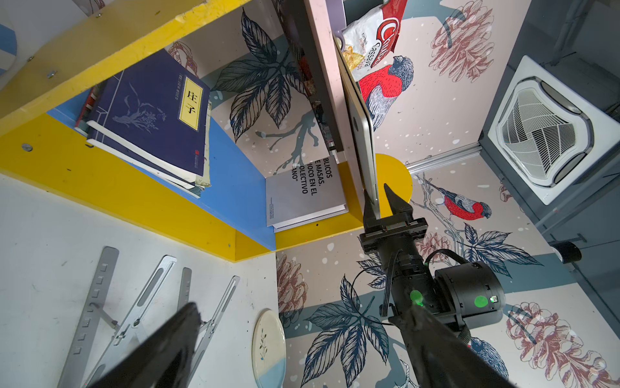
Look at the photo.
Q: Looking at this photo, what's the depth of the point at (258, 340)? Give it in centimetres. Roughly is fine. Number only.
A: 64
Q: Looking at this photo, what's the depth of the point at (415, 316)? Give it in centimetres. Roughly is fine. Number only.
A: 9
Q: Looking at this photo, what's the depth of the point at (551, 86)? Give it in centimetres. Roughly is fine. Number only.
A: 177
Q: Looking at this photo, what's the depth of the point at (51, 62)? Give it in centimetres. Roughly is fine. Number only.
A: 25
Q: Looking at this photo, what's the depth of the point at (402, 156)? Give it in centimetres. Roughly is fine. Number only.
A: 93
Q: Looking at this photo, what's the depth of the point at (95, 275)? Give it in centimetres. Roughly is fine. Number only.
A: 32
